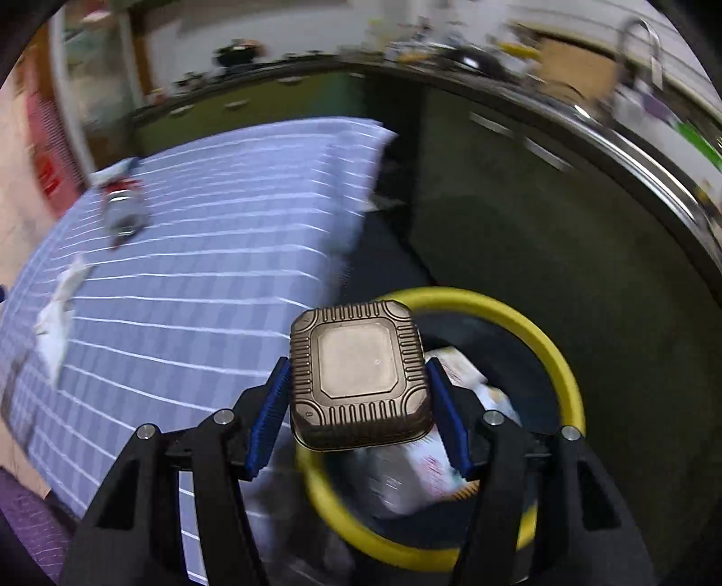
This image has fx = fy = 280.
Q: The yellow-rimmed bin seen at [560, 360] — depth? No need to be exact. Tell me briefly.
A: Measured from the camera, the yellow-rimmed bin seen at [560, 360] is 19 cm away.
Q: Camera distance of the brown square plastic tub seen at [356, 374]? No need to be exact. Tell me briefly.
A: Measured from the camera, the brown square plastic tub seen at [356, 374] is 11 cm away.
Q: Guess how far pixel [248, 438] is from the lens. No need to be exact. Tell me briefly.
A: The camera is separated from pixel [248, 438] by 7 cm.
